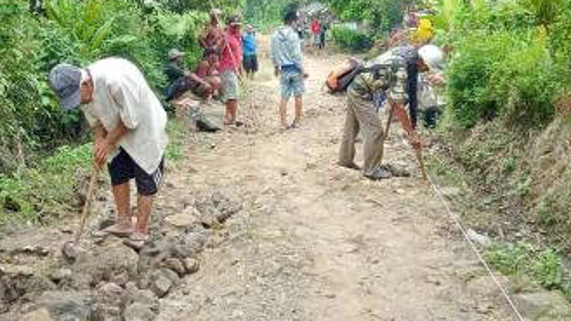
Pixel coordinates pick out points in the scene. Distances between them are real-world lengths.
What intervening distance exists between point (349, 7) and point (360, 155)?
777 inches

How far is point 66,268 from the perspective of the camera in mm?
5408

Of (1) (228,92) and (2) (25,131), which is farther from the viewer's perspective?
(1) (228,92)

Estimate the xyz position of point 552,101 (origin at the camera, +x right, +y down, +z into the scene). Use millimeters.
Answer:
(2500, -554, 7499)

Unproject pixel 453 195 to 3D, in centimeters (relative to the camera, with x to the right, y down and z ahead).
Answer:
(157, 32, 746)

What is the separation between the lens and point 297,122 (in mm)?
11116

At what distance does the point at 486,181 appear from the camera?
7948 mm

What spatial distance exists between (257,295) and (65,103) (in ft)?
6.11

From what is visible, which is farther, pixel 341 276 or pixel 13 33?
pixel 13 33

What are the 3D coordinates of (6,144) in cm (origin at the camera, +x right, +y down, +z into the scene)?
(-266, -15, 751)

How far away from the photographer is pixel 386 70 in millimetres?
7458

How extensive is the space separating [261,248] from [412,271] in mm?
1086

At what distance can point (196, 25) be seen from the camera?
1586 cm

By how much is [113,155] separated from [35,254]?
0.93 meters

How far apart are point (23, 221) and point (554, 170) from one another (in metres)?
4.51

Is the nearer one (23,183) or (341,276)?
(341,276)

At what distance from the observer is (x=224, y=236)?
6258 millimetres

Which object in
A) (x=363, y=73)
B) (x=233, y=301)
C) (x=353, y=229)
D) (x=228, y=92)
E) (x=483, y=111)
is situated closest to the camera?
(x=233, y=301)

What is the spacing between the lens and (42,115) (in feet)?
29.2

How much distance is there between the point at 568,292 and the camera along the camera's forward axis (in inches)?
210

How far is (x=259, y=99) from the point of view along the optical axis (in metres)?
14.9

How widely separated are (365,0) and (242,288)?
22541mm

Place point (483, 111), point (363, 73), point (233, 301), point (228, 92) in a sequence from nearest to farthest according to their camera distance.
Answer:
point (233, 301), point (363, 73), point (483, 111), point (228, 92)
